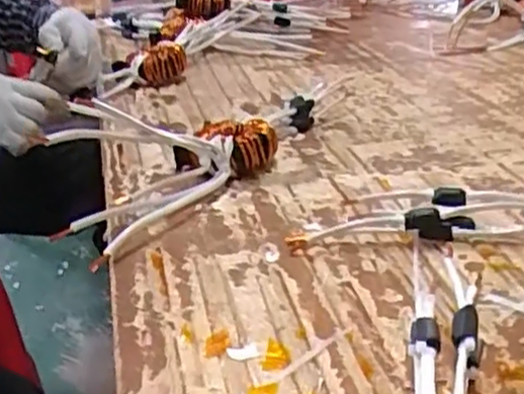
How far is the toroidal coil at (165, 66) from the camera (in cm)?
111.0
